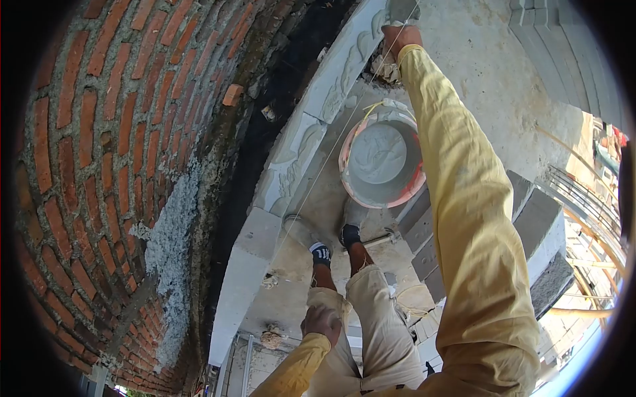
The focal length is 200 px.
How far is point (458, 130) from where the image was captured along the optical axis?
0.179 meters

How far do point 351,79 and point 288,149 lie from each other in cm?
24.8

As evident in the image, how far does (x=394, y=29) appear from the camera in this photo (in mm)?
255

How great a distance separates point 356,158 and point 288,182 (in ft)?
0.810

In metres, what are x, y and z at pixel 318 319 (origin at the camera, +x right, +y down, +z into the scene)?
(-0.014, 0.355, 0.493)

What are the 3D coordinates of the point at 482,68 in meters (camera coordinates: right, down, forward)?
(0.702, -0.546, 0.552)

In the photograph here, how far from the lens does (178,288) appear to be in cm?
106.3

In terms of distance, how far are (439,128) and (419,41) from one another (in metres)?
0.216

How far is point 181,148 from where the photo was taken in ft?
2.097

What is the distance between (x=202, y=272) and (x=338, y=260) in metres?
1.331

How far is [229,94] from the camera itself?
0.794 m

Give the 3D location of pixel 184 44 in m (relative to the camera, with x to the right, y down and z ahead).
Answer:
(-0.379, -0.407, 0.346)

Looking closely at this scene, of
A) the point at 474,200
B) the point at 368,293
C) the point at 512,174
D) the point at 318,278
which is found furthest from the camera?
the point at 318,278

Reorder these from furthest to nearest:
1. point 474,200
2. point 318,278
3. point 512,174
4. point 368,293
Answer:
point 318,278
point 368,293
point 512,174
point 474,200

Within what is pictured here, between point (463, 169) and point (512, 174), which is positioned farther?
point (512, 174)

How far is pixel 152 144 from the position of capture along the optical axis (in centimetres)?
44.8

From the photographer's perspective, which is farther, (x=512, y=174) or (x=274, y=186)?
(x=274, y=186)

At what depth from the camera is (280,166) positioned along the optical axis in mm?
554

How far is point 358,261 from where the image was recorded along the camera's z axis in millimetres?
659

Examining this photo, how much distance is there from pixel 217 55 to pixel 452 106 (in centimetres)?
76.2

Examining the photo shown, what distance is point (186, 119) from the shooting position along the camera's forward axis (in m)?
0.589

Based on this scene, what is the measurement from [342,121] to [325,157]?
0.498 ft

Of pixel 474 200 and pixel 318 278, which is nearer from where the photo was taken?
pixel 474 200
